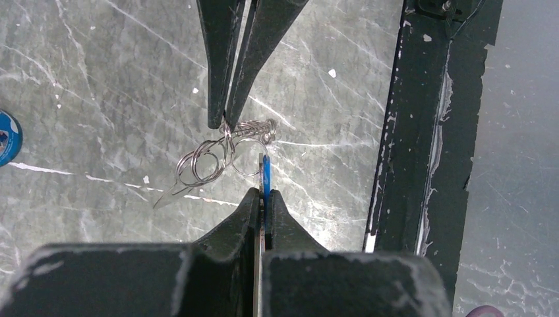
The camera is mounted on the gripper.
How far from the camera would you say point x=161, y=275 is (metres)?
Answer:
about 0.032 metres
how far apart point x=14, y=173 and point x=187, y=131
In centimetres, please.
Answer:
about 18.2 centimetres
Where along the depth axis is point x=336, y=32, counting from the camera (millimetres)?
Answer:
about 339 millimetres
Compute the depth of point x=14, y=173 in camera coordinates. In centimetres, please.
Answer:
about 29.5 centimetres
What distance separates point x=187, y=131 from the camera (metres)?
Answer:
about 0.315 metres
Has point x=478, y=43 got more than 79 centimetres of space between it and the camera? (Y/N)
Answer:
N
